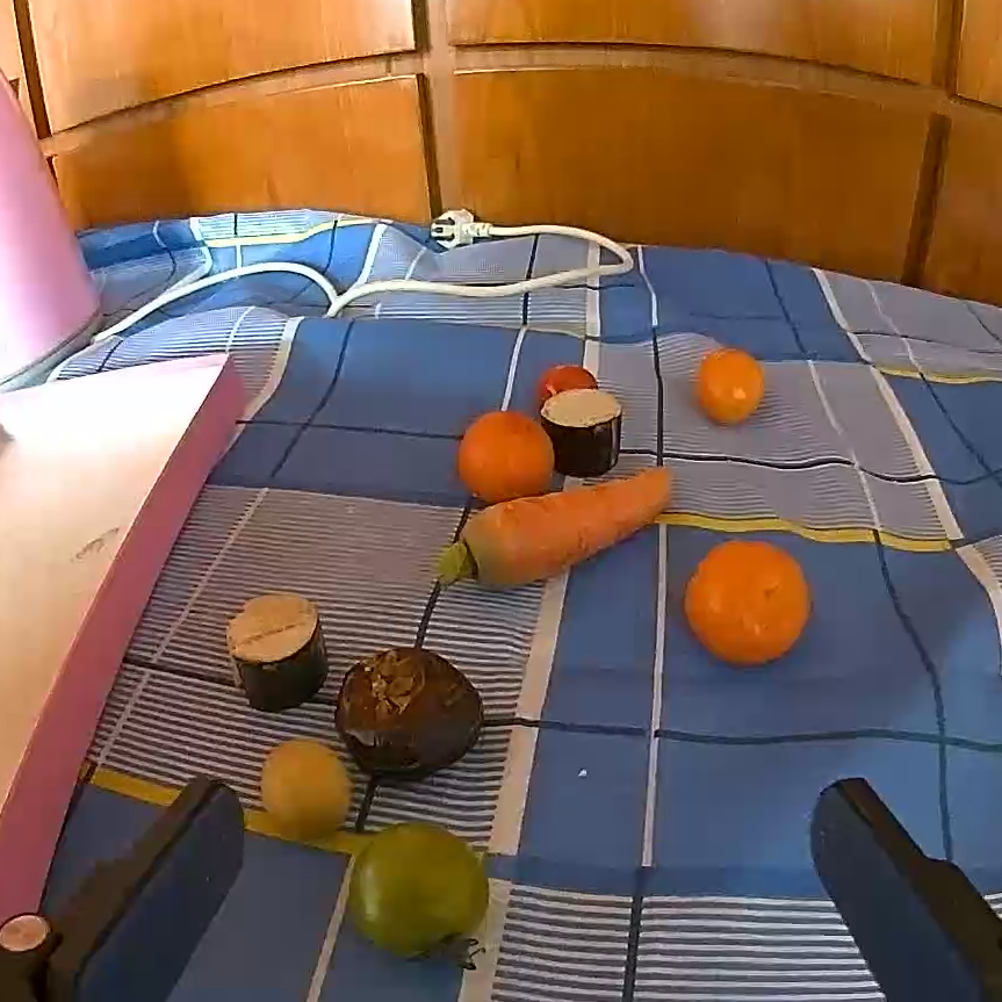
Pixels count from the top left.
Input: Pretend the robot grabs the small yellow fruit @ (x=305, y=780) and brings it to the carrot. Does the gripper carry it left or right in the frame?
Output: right
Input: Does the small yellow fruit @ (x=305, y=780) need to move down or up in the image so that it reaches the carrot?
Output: up
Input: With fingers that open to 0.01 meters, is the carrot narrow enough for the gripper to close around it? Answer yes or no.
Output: no
